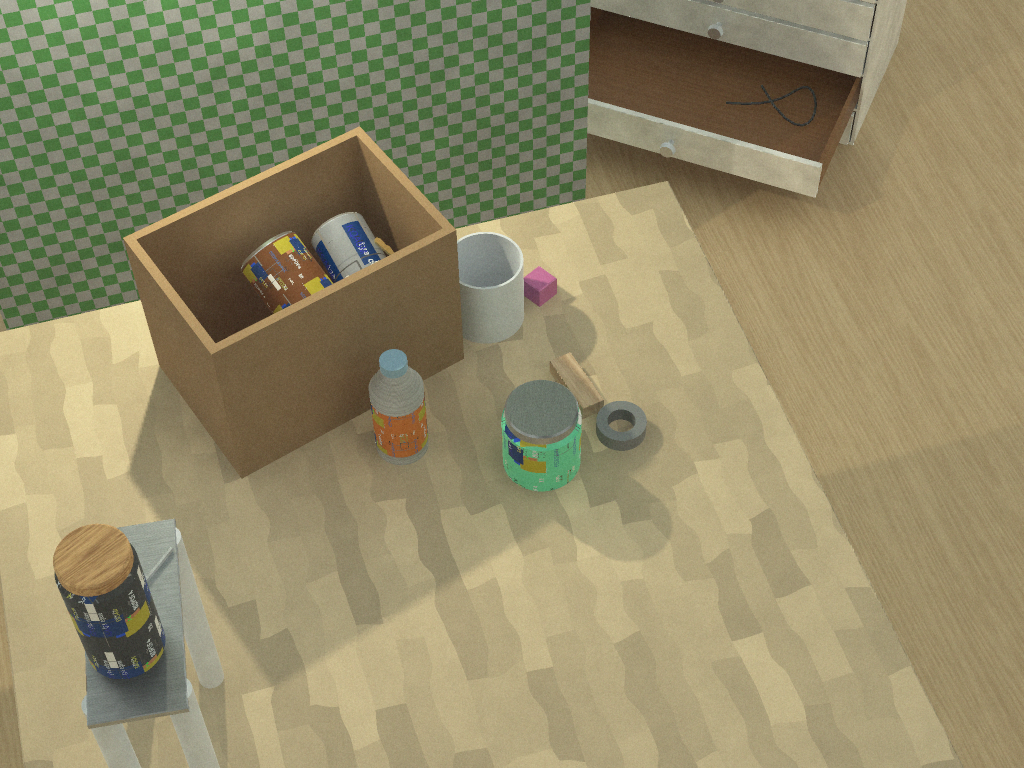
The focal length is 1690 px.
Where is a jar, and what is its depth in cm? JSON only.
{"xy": [541, 435], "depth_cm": 180.0}
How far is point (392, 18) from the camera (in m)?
2.30
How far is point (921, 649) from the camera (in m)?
2.44
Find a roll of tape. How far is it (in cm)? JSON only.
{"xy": [621, 413], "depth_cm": 193.0}
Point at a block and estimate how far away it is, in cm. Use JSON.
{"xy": [539, 286], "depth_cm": 202.7}
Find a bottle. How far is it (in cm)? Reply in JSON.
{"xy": [398, 410], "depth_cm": 182.4}
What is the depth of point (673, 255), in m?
2.10
